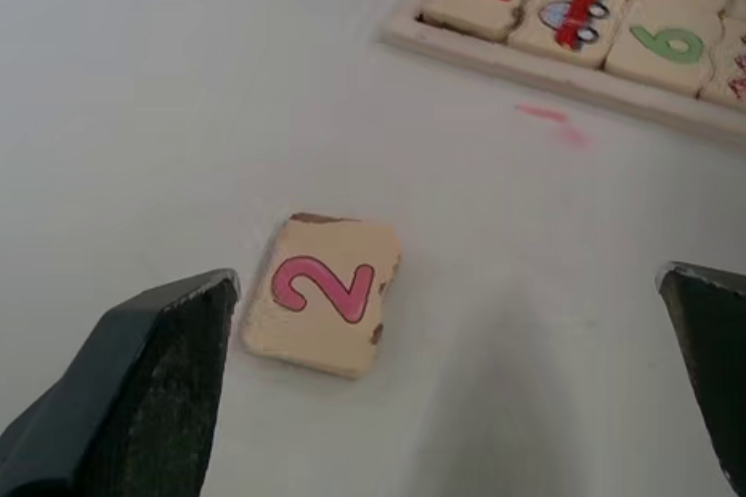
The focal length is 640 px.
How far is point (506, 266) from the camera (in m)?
0.14
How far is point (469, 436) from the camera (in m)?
0.12
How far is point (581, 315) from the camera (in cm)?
13.4
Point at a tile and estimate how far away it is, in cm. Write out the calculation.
Location: (315, 311)
Edges: (263, 275), (380, 304)
Size in the image = sqrt((380 - 263)^2 + (304 - 275)^2) = 121 px
Physical size ≈ 2.6 cm
Depth = focal length * physical size / size in the image = 640 * 2.6 / 121 = 13.8 cm
